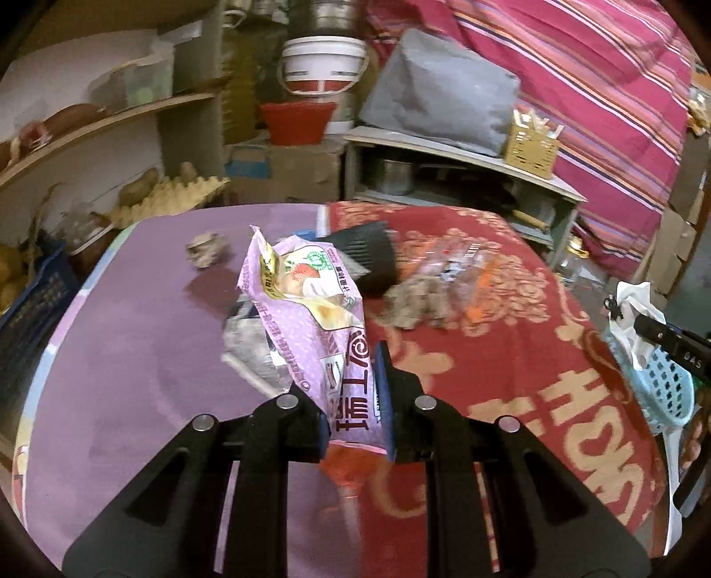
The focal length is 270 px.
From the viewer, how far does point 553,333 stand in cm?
25.1

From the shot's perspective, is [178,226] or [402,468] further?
[178,226]

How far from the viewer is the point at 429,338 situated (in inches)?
9.64

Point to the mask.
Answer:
(631, 311)

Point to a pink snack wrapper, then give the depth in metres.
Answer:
(311, 316), 0.100 metres

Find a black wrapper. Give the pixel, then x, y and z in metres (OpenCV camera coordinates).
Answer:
(369,258), at (0.011, -0.020, 0.228)

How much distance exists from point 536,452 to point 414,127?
36.09 inches

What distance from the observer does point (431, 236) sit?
0.393 meters

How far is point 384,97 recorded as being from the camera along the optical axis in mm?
774

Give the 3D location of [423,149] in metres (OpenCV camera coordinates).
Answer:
(0.181, -0.359, 0.664)

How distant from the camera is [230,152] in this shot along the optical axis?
2.189ft

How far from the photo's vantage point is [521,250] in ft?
1.249

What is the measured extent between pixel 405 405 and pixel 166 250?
377mm

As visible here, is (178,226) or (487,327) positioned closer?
(487,327)

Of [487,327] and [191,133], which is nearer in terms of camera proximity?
[487,327]

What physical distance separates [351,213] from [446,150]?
0.433 m

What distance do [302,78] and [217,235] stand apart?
757mm

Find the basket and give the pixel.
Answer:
(667, 387)

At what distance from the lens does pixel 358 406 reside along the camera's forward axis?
94 millimetres

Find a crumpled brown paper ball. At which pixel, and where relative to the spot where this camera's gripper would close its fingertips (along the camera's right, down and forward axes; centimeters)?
[207, 249], offset (-16.9, -7.2, 14.9)

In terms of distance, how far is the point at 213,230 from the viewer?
0.354m

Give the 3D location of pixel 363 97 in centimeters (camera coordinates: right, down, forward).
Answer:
(2.7, -67.5, 84.0)

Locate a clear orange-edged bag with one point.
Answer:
[462, 271]
